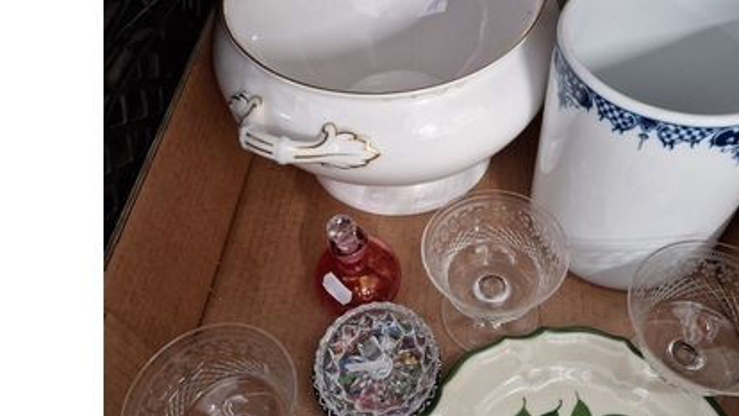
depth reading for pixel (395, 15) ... 80.1 centimetres
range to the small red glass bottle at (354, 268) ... 70.5 centimetres
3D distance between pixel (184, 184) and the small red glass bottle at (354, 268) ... 13.0 centimetres
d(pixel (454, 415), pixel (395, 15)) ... 32.2 centimetres
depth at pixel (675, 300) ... 70.5 centimetres
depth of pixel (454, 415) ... 66.5 centimetres
